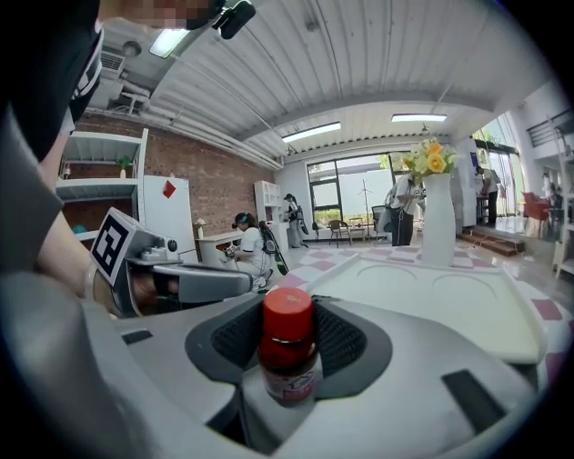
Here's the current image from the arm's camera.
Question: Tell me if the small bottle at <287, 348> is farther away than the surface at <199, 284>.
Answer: nope

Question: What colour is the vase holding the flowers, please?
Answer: The vase is white.

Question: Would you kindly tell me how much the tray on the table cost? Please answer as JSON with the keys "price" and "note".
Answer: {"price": null, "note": "I'm afraid the price of the tray can't be told from the photo."}

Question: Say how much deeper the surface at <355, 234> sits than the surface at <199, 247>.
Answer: approx. 1.75 m

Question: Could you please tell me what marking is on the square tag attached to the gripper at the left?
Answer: It has a black-and-white blocky pattern, like a fiducial marker.

